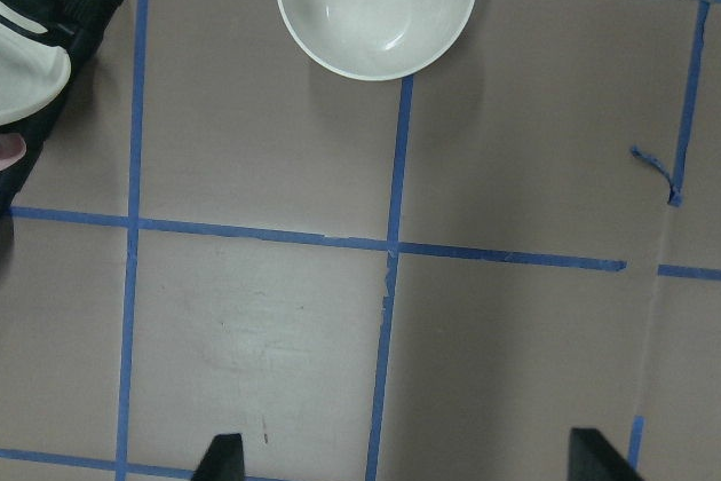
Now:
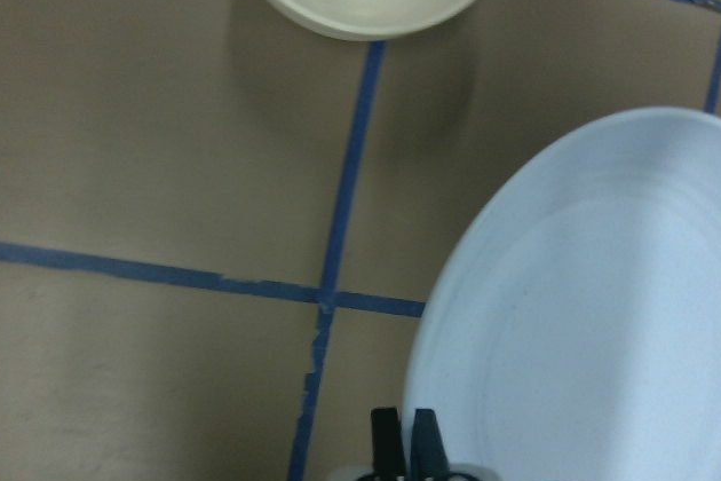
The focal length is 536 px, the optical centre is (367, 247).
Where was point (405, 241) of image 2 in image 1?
[444, 203]
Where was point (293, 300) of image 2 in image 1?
[370, 248]
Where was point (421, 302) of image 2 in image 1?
[459, 247]
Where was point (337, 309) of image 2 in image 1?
[400, 254]
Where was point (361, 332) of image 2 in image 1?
[418, 268]
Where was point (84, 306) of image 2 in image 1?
[247, 257]
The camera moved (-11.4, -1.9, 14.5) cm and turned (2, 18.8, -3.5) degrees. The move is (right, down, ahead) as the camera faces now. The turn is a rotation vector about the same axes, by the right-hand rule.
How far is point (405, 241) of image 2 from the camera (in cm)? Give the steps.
Match in image 1: (444, 203)
Lens distortion: small
Corrected for the turn = (444, 203) rotated by (-2, -18.8, 3.5) degrees = (269, 221)
Parallax in x = 269 - 405 = -136 px
Pixels from centre = 269 - 367 = -98 px
Depth = (focal length · move right - pixels from centre · move ahead) / parallax = (536 · (-11.4) - (-98) · 14.5) / (-136) = (-6110.4 - (-1421)) / (-136) = -4689.4 / (-136) = 34.5 cm
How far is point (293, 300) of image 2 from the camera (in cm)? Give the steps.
Match in image 1: (370, 248)
Lens distortion: small
Corrected for the turn = (370, 248) rotated by (-2, -18.8, 3.5) degrees = (187, 262)
Parallax in x = 187 - 293 = -106 px
Pixels from centre = 187 - 367 = -180 px
Depth = (focal length · move right - pixels from centre · move ahead) / parallax = (536 · (-11.4) - (-180) · 14.5) / (-106) = (-6110.4 - (-2610)) / (-106) = -3500.4 / (-106) = 33.0 cm
